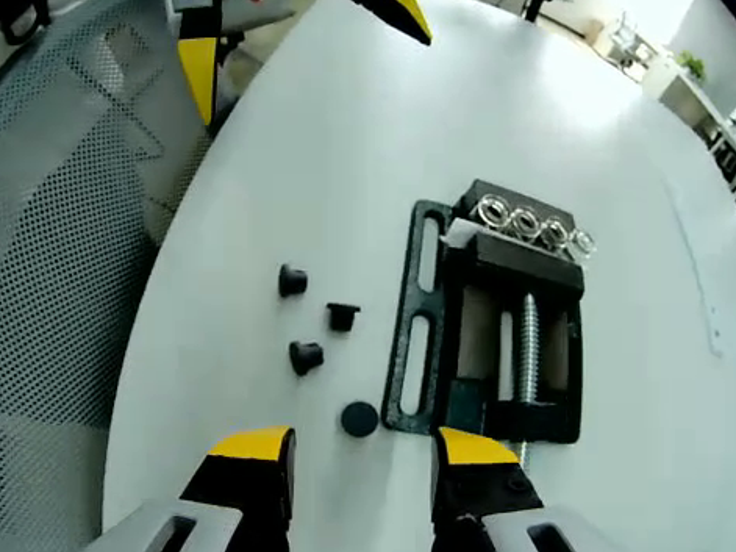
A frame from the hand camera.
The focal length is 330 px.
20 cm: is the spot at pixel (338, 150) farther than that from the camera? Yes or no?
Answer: yes
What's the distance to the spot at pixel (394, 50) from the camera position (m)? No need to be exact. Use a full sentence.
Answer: In this image, the depth of the spot at pixel (394, 50) is roughly 0.33 m.
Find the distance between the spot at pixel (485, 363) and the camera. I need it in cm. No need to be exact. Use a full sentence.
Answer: Measured from the camera, the spot at pixel (485, 363) is 16 cm away.
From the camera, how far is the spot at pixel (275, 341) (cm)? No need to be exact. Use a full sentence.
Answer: Seen from the camera, the spot at pixel (275, 341) lies at a depth of 18 cm.
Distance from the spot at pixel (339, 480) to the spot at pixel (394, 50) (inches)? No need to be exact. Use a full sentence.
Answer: The estimated distance from the spot at pixel (339, 480) to the spot at pixel (394, 50) is 17 in.
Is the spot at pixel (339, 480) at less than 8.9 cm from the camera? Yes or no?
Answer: no
